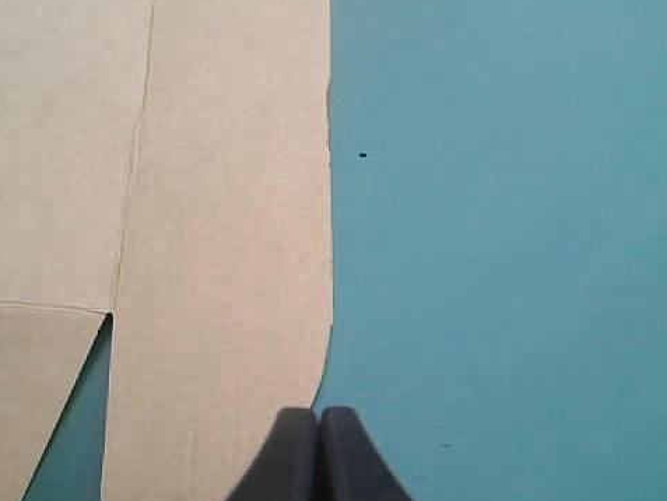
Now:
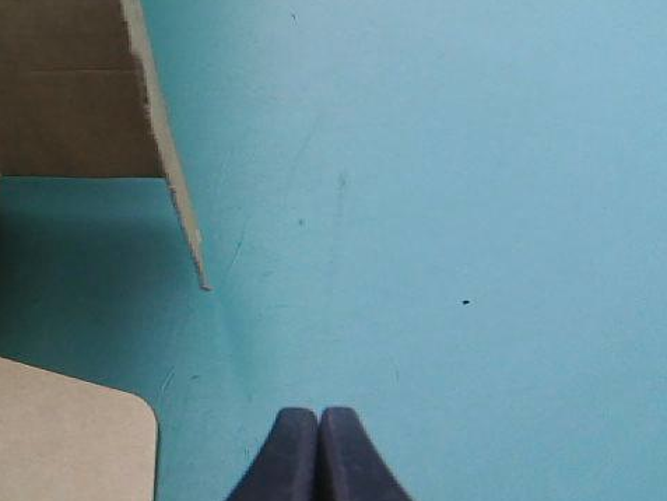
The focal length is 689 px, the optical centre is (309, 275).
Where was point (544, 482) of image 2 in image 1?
[470, 354]
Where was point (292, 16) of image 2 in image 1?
out of view
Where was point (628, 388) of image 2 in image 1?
[556, 262]
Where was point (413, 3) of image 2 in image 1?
out of view
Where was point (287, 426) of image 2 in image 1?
on the gripper
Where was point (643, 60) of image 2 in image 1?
out of view
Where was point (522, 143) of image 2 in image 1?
[460, 10]
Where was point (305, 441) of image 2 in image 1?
on the gripper
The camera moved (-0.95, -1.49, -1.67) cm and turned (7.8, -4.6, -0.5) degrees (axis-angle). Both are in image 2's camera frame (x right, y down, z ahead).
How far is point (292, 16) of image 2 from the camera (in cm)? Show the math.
Same point in image 1: out of view, so can't triangulate
Depth ≈ 47.8 cm
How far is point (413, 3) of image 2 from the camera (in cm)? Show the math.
Same point in image 1: out of view, so can't triangulate
Depth ≈ 48.5 cm
